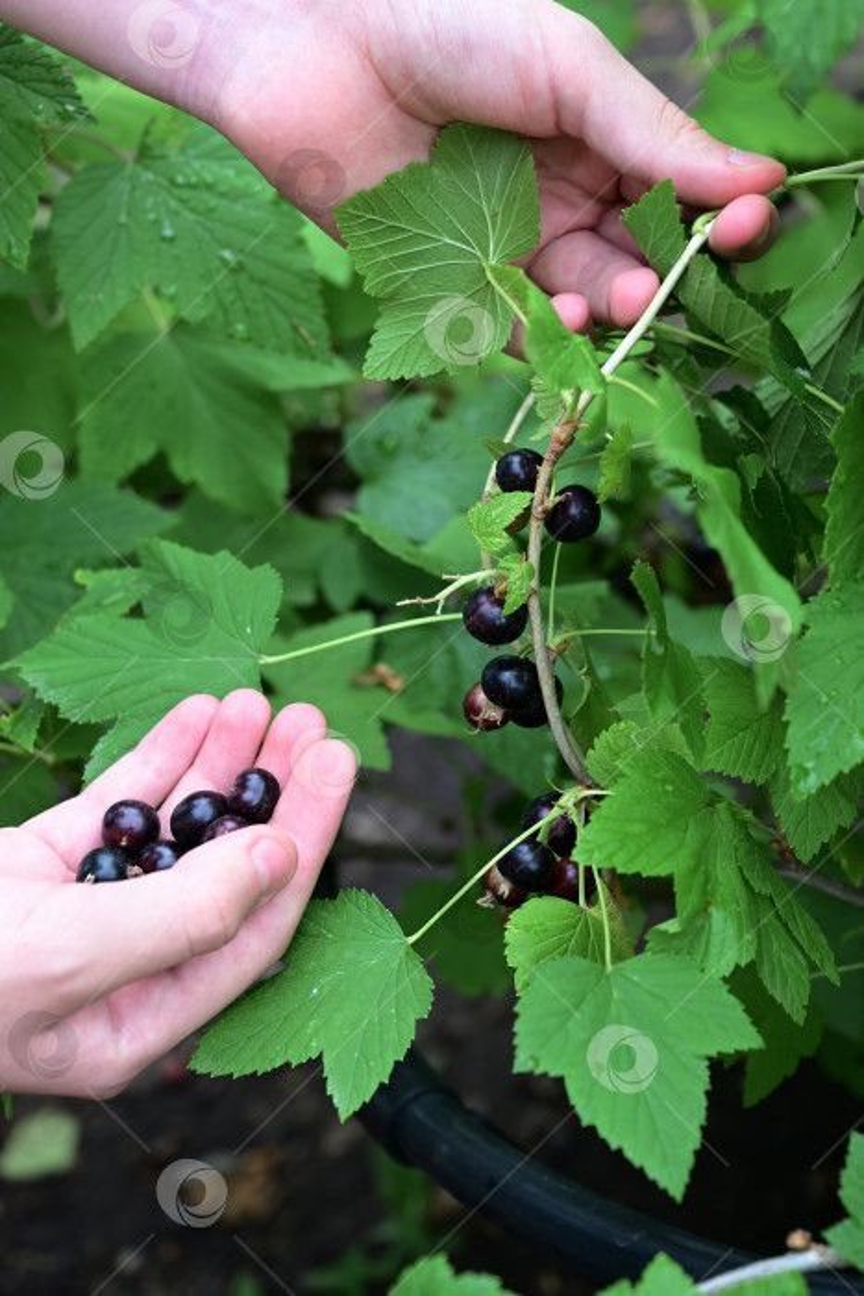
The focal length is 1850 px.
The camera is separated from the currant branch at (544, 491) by 15.4in.
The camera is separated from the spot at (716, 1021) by 14.3in.
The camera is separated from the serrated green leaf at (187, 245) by 21.9in.
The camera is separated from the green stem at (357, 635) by 16.8in.
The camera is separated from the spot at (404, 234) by 16.6in.
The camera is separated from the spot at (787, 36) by 15.6in.
